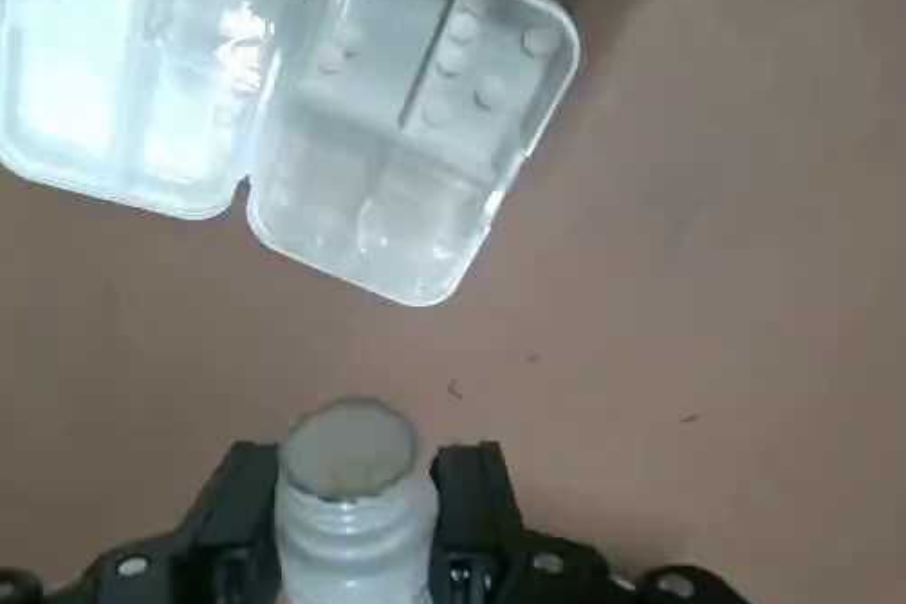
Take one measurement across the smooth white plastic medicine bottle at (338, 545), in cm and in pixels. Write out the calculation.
Real size ≈ 2.6 cm
Edge pixels: (278, 552), (434, 535)
Size in the image = √((434 − 278)² + (552 − 535)²) = 157 px
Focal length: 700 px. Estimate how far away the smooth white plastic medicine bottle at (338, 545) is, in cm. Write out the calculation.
Distance = focal length × real size / size in the image = 700 × 2.6 / 157 = 11.6 cm
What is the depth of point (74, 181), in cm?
22.2
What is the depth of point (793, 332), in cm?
27.1
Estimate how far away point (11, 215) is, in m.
0.257
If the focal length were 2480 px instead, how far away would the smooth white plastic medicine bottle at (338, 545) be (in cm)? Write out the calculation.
Distance = focal length × real size / size in the image = 2480 × 2.6 / 157 = 41.1 cm
